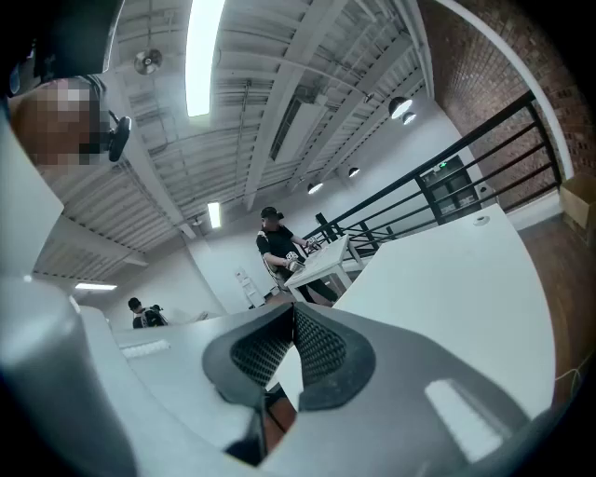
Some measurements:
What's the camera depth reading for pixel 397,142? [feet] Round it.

12 ft

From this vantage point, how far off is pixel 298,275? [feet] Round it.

4 ft

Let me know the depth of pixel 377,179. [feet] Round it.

16 ft

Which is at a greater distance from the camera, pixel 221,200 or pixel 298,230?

pixel 298,230

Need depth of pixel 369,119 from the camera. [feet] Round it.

10 ft

